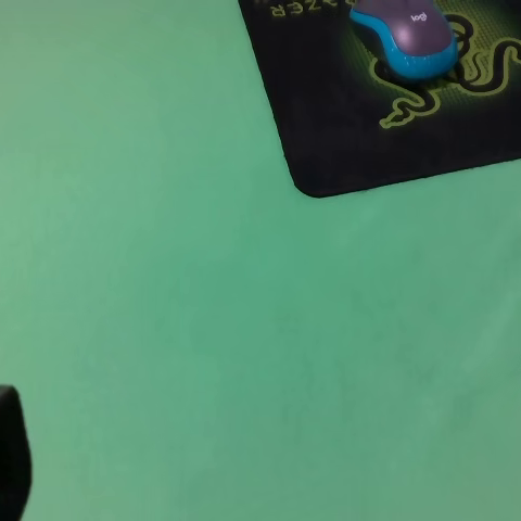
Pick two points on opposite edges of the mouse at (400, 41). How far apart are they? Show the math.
Physical size ≈ 7.1 cm
Opposite edges: (363, 41), (456, 41)
Size in pixels = 456 - 363 = 93 px
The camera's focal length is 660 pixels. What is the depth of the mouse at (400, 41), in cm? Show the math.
Distance from the camera = focal length × physical size / size in pixels = 660 × 7.1 / 93 = 50.4 cm
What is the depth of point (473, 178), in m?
0.458
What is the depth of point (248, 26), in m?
0.547
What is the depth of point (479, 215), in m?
0.440
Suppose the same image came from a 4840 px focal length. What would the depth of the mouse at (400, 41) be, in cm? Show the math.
Distance from the camera = focal length × physical size / size in pixels = 4840 × 7.1 / 93 = 369.5 cm
